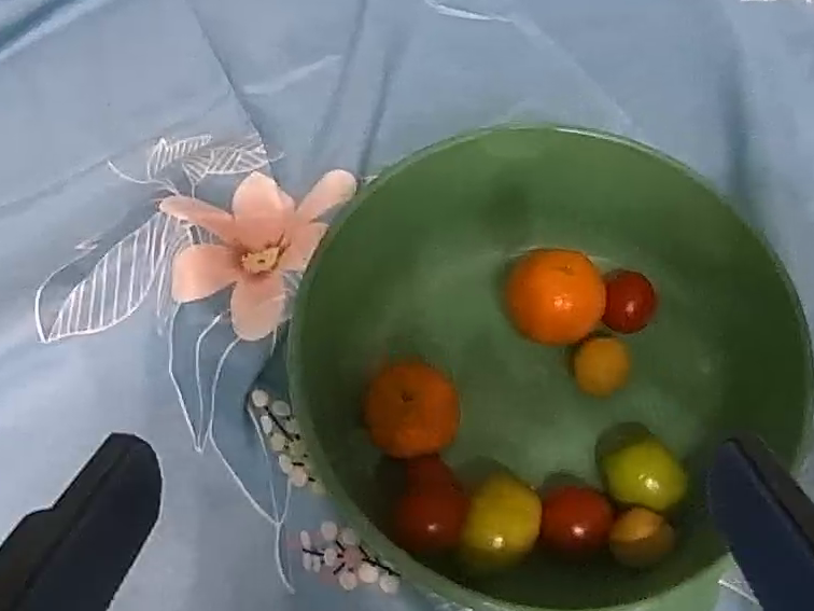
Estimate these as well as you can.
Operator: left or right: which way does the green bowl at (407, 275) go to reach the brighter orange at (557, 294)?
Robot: right
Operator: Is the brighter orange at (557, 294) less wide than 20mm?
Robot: no
